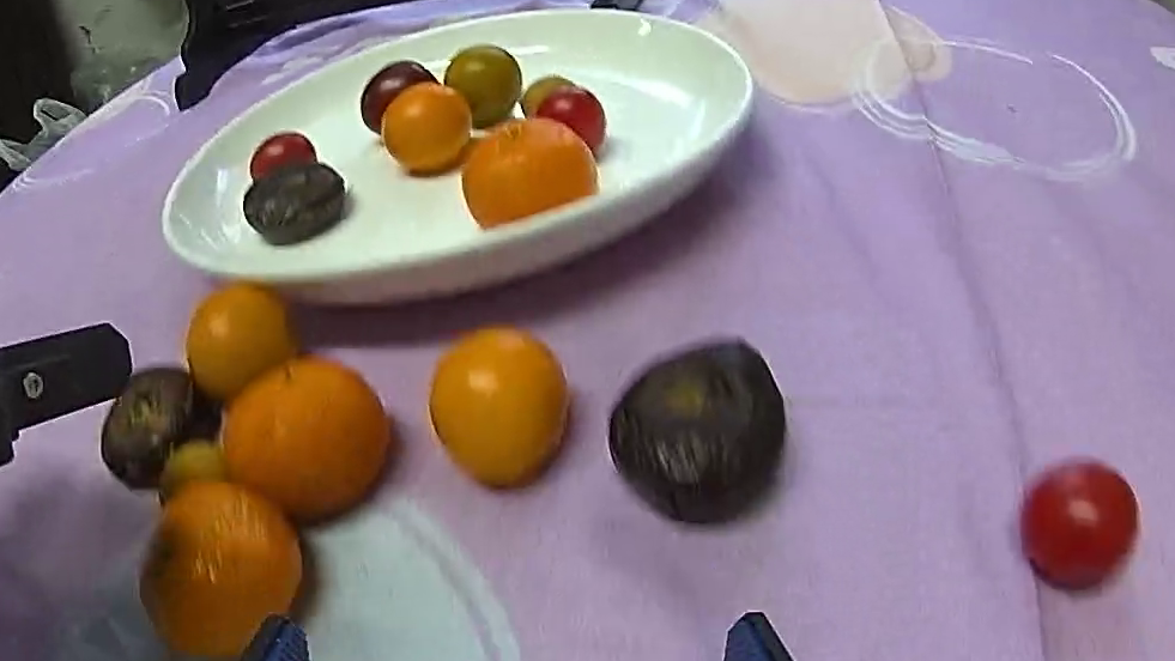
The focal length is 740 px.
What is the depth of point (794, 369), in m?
0.20
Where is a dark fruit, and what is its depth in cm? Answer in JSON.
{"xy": [697, 428], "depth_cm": 16.7}
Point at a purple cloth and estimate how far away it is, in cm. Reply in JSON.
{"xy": [1004, 228], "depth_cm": 21.4}
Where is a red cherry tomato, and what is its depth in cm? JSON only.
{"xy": [1077, 515], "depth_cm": 12.8}
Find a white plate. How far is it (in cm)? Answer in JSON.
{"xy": [678, 92], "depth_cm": 30.3}
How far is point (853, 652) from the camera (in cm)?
14.3
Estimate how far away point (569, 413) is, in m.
0.20
